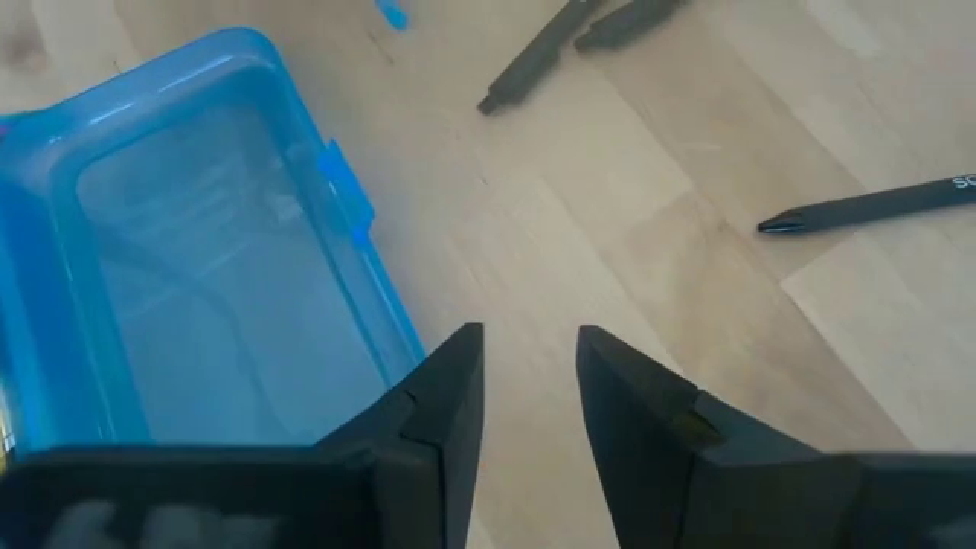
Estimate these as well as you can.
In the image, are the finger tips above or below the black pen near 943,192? below
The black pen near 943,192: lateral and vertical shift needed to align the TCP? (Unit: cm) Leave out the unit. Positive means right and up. [15.3, 2.2]
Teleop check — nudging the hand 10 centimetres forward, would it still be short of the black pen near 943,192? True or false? false
